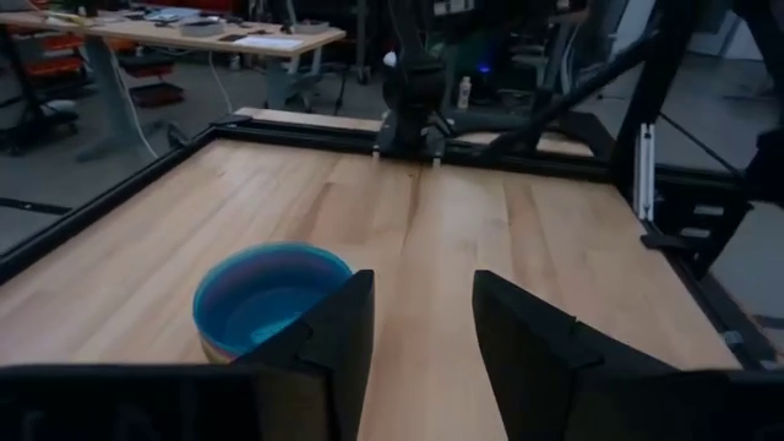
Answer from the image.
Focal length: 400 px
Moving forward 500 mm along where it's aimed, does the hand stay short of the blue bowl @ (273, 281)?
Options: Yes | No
No
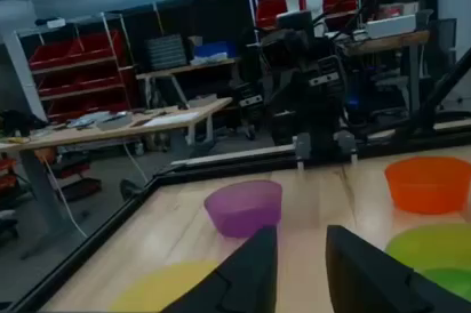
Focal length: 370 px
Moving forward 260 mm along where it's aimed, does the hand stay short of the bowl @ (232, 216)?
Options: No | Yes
Yes
